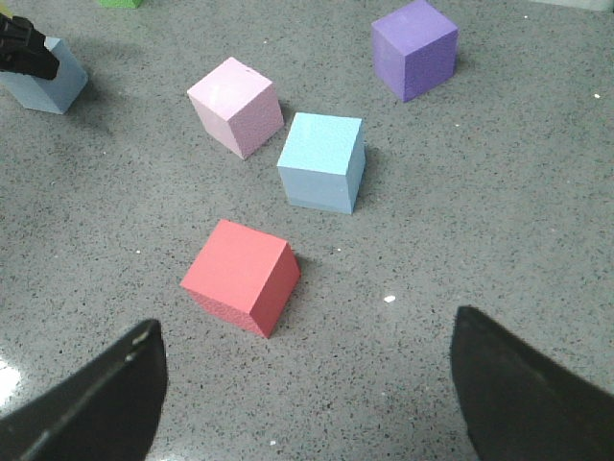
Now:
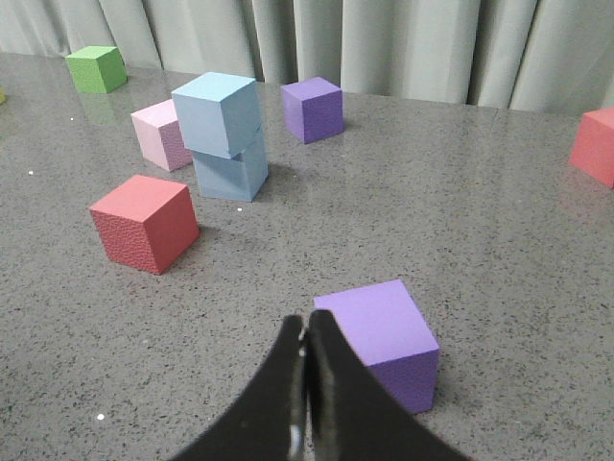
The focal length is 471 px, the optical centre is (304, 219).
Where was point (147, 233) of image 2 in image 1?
[253, 318]
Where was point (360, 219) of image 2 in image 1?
[493, 247]
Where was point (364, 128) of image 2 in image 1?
[479, 67]
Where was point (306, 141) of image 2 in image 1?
[406, 99]
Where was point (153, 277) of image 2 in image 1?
[261, 341]
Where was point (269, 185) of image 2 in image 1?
[369, 184]
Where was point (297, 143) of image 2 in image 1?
[394, 101]
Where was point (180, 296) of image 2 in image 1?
[297, 374]
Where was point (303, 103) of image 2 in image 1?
[407, 58]
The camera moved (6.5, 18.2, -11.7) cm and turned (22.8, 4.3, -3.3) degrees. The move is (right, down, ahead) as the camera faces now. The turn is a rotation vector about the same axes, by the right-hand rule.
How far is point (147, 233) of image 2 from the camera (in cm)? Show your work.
Match in image 1: (253, 318)
Lens distortion: small
Corrected for the turn = (253, 318) rotated by (-22.8, -4.3, 3.3) degrees = (190, 543)
Shift in y = 543 - 233 = 310 px
Pixels from centre = 543 - 219 = 324 px
Depth = (focal length * move down - pixels from centre * move ahead) / shift = (471 * 18.2 - 324 * (-11.7)) / 310 = (8572.2 - (-3790.8)) / 310 = 12363 / 310 = 39.9 cm
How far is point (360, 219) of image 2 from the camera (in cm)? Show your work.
Match in image 1: (493, 247)
Lens distortion: small
Corrected for the turn = (493, 247) rotated by (-22.8, -4.3, 3.3) degrees = (464, 458)
Shift in y = 458 - 219 = 239 px
Pixels from centre = 458 - 219 = 239 px
Depth = (focal length * move down - pixels from centre * move ahead) / shift = (471 * 18.2 - 239 * (-11.7)) / 239 = (8572.2 - (-2796.3)) / 239 = 11368.5 / 239 = 47.6 cm
